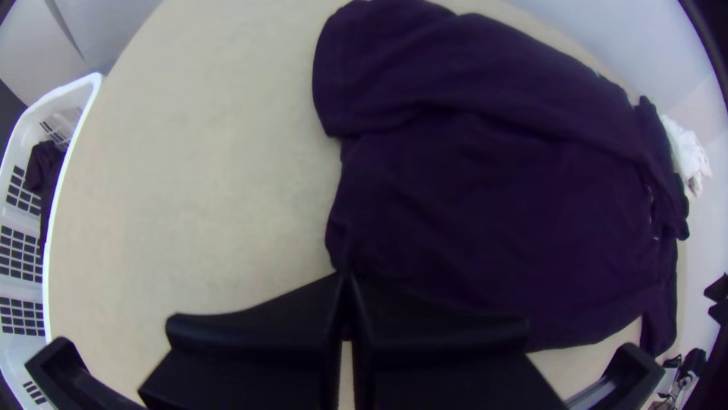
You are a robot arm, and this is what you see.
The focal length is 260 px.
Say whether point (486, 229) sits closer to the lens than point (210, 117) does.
yes
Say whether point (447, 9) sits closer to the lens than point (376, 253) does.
no
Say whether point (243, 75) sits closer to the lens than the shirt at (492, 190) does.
no
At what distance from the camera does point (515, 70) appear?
0.162 meters
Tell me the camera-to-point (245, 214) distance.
0.145 meters
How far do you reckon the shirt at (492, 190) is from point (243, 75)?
0.195 meters
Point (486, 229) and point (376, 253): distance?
0.068 meters
